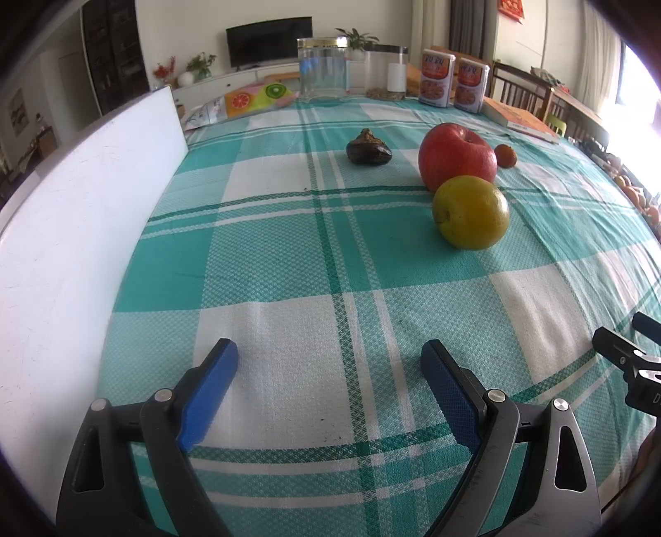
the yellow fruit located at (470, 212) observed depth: 0.13 metres.
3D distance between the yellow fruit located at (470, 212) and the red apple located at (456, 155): 0.05 metres.
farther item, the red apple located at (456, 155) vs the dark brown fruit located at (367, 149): The dark brown fruit.
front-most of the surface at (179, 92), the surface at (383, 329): The surface at (383, 329).
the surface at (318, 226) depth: 0.17 metres.
